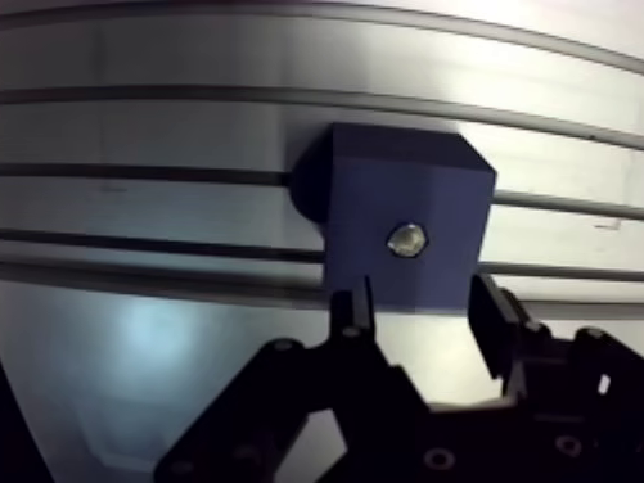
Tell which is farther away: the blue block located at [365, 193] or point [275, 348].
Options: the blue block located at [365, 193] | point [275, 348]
the blue block located at [365, 193]
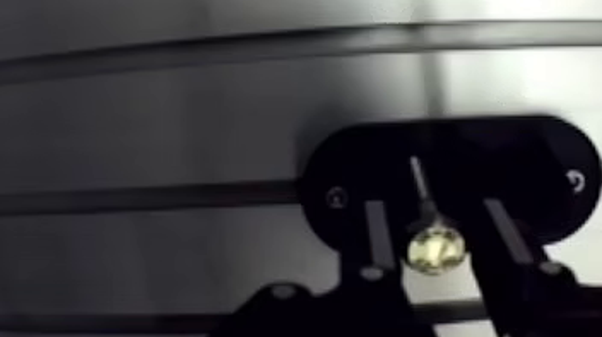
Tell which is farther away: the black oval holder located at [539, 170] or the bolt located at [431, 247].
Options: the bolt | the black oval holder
the black oval holder
